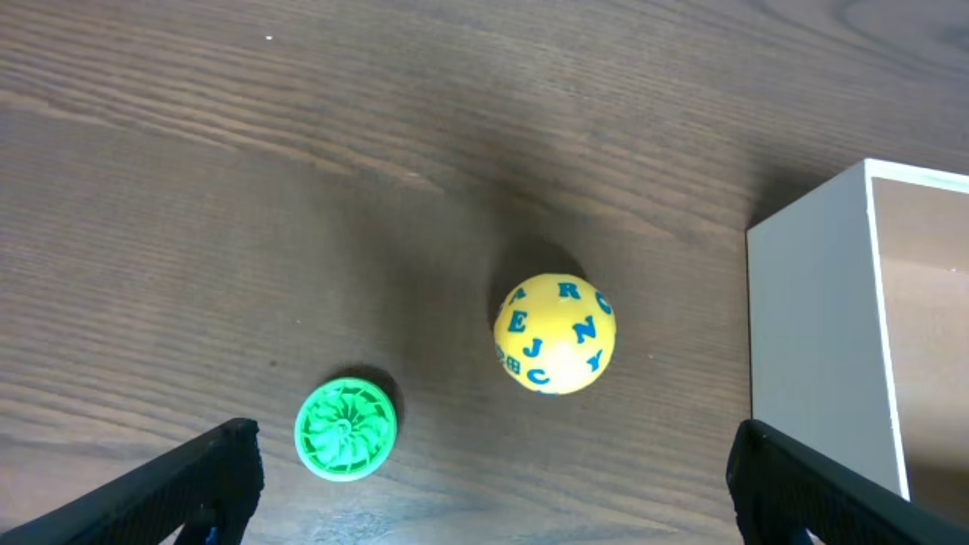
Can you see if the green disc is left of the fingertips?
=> yes
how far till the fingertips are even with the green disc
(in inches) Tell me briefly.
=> Approx. 4.8 inches.
